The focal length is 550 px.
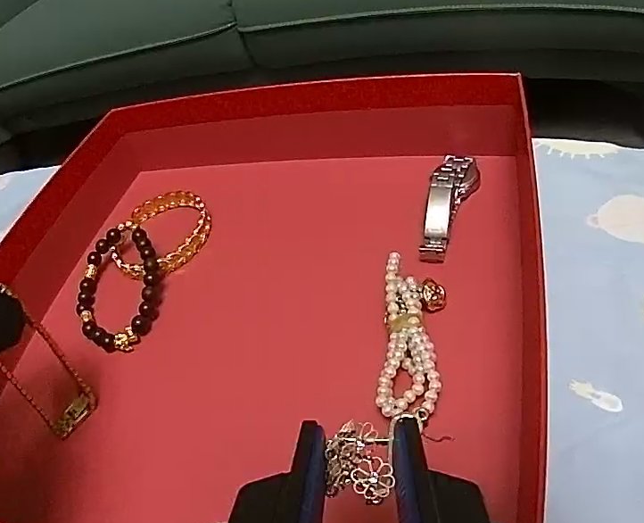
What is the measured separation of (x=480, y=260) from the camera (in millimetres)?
227

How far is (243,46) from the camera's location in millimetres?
824

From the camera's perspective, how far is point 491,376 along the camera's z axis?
18.6 centimetres

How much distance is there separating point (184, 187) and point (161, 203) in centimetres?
1.9

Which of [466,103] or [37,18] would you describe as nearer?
[466,103]

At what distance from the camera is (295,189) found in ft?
0.947

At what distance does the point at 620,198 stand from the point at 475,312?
100 mm

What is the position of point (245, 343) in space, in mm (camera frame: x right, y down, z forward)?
(-32, 33, 224)

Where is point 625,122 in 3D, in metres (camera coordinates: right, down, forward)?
(0.563, -0.269, 0.894)

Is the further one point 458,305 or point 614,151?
point 614,151

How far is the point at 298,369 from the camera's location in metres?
0.209

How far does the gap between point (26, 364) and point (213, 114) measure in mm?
168

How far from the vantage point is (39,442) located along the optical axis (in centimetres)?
20.8

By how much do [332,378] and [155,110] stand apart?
197 millimetres

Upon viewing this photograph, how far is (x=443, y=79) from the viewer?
25.3 cm

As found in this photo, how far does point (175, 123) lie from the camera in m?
0.310

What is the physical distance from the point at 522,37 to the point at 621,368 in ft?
2.086

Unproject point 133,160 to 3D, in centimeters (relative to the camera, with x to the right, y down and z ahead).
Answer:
(-12.0, -6.5, 33.2)

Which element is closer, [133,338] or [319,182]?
[133,338]

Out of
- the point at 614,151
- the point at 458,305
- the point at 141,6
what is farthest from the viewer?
the point at 141,6

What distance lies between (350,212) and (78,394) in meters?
0.153

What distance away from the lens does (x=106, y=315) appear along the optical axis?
0.254 meters

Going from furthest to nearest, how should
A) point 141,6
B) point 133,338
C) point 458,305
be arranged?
1. point 141,6
2. point 133,338
3. point 458,305
